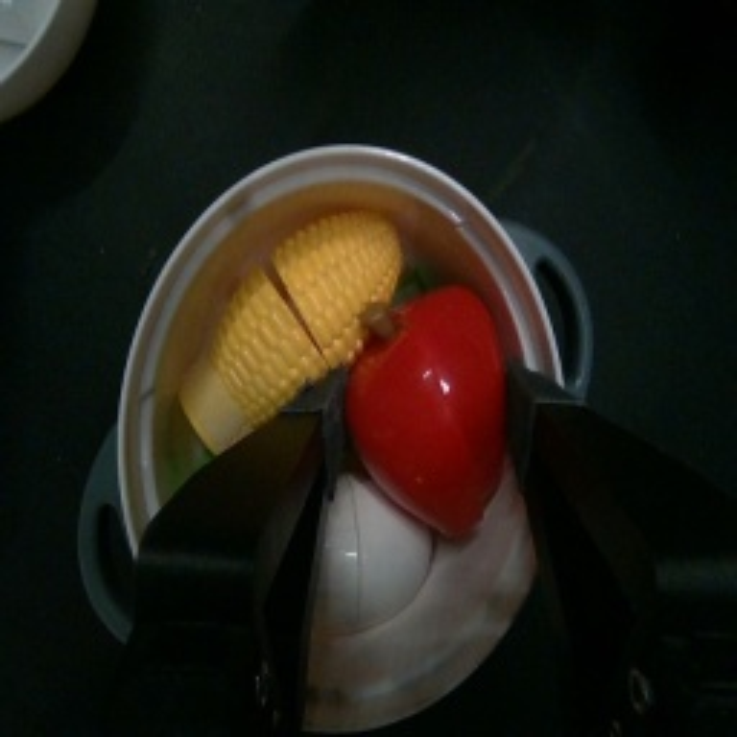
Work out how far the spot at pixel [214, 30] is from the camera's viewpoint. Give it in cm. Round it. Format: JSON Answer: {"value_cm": 16}
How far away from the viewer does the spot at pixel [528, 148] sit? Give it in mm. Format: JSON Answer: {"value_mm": 160}
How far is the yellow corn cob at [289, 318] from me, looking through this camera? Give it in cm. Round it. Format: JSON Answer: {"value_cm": 13}
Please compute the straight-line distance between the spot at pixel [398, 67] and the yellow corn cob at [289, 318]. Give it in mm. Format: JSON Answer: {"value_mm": 80}
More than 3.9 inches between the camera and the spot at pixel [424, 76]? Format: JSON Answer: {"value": true}
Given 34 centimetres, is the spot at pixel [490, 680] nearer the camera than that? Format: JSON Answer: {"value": true}
